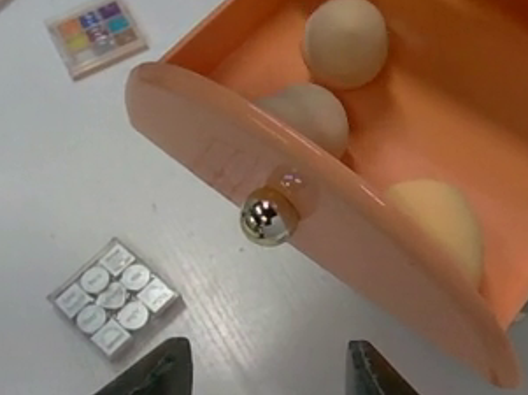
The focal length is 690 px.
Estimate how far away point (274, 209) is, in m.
0.260
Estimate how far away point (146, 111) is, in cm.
29.7
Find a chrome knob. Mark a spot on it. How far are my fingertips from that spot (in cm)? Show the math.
Where the fingertips would meet: at (265, 355), depth ≈ 14.9 cm
Chrome knob: at (267, 220), depth ≈ 26.0 cm
Ahead = object depth − fingertip depth = 26.0 − 14.9 = 11.1 cm
Right of the fingertips ≈ -0.4 cm
Down from the fingertips ≈ -3.7 cm
Straight-line distance = √(ahead² + right² + down²) = √(11.1² + (-0.4)² + (-3.7)²) = 11.7 cm
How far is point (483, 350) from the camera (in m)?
0.243
